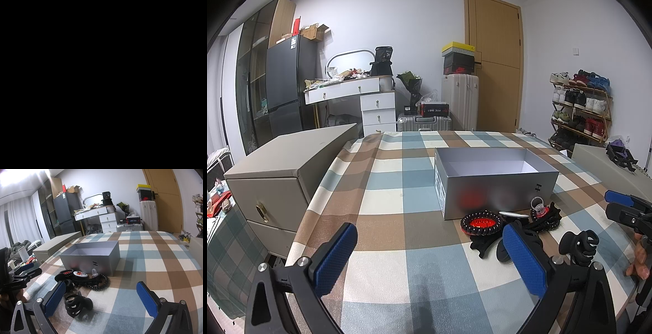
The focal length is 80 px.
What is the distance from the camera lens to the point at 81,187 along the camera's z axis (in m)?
1.840

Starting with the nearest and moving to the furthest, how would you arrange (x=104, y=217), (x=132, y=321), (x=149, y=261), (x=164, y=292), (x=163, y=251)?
1. (x=132, y=321)
2. (x=164, y=292)
3. (x=149, y=261)
4. (x=163, y=251)
5. (x=104, y=217)

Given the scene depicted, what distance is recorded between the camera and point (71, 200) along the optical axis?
70.70 inches

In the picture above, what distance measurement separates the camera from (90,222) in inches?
90.29

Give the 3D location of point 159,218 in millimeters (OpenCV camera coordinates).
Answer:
(1378, -819, 1569)

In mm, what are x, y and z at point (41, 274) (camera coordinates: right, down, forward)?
(-264, 98, 290)

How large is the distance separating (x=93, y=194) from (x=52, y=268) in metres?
2.190

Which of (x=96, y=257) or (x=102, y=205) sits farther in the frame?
(x=102, y=205)

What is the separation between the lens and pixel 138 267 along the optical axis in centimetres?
22.2

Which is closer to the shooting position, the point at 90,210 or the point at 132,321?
the point at 132,321

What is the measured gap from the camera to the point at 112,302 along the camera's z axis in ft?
0.475

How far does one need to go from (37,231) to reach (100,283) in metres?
3.592

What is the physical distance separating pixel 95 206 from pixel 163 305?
193.8cm

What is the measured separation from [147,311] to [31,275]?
260 millimetres

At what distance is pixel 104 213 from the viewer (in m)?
1.586

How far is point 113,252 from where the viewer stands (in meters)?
0.221

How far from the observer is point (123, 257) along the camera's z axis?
0.943 feet

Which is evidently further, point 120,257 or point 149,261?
point 120,257

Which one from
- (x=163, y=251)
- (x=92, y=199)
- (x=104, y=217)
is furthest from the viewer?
(x=92, y=199)

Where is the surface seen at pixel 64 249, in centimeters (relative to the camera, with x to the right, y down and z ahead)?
(-24.0, -1.3, 50.9)

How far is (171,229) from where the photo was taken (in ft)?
5.027

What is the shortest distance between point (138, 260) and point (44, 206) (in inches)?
120.77

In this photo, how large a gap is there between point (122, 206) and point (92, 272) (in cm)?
178.1
